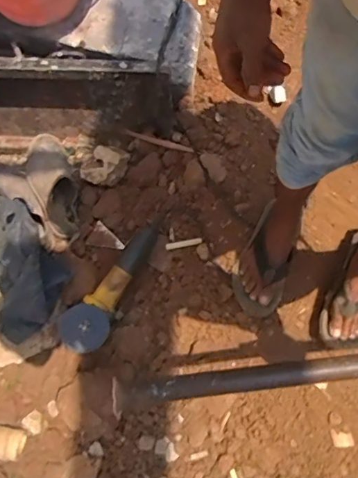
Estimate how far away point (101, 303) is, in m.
1.000
